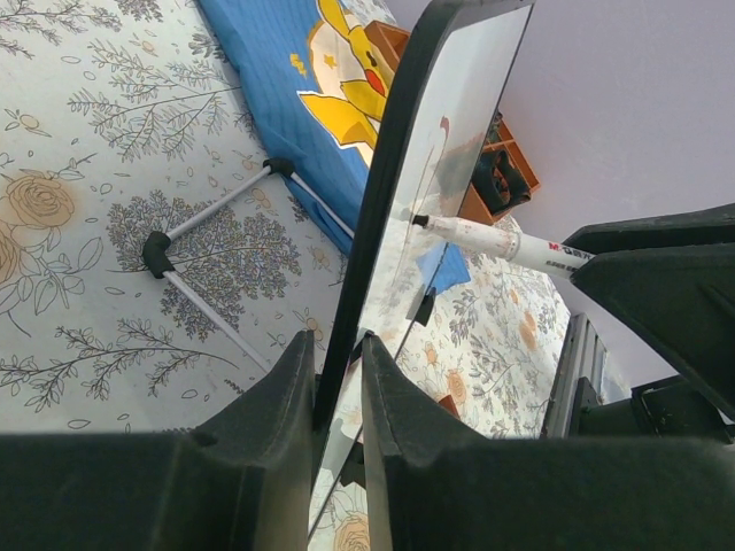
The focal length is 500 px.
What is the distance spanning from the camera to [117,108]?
273 millimetres

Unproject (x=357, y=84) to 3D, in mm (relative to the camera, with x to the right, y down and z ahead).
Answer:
(-11, -198, 511)

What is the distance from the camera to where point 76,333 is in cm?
20.2

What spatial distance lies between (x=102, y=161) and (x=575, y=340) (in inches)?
27.48

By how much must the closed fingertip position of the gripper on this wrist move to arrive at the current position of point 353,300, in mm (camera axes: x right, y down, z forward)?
(5, -15, -37)

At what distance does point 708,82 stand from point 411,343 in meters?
0.63

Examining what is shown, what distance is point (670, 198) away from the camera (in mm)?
773

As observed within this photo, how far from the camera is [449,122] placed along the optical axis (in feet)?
0.43

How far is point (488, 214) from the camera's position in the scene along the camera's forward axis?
54.3 centimetres

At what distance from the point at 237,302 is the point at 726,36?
2.548ft

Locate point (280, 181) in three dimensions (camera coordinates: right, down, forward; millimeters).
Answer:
(-64, -69, 361)

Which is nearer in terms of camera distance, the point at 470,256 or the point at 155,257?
the point at 155,257

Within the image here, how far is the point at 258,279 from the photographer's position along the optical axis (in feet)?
0.98

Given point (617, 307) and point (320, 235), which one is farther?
point (320, 235)

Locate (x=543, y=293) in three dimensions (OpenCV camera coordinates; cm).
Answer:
(26.3, 2.7, 74.9)

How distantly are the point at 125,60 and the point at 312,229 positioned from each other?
0.16 m

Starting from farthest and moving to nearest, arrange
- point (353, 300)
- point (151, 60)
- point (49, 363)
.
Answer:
point (151, 60) > point (49, 363) > point (353, 300)

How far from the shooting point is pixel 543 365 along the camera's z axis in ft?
2.01

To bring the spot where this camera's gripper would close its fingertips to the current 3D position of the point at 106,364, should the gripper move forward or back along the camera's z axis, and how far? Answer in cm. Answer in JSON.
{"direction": "forward", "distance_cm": 5.7}

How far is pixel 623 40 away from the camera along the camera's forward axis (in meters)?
0.74

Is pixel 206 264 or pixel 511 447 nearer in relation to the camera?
pixel 511 447

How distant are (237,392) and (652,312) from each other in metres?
0.19

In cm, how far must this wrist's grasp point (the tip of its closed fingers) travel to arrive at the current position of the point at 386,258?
4.1

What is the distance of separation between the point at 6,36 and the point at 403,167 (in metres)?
0.25

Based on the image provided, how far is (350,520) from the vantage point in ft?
0.89

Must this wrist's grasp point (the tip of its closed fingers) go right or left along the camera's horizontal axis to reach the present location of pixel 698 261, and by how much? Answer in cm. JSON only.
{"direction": "right", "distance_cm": 10.4}

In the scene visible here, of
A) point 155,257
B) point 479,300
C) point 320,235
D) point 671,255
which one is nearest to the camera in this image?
point 671,255
